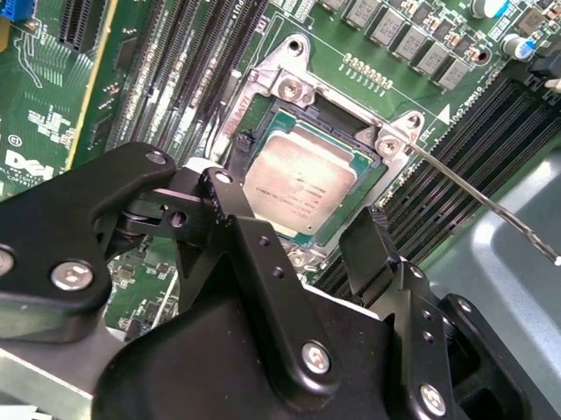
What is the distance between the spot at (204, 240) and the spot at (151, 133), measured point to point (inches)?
2.3

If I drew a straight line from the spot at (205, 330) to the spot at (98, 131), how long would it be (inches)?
3.6

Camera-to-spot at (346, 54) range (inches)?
4.9

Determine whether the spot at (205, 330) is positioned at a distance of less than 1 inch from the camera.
No.

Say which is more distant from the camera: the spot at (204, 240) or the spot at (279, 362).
spot at (204, 240)

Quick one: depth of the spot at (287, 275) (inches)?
3.1

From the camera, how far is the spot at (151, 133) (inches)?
5.5

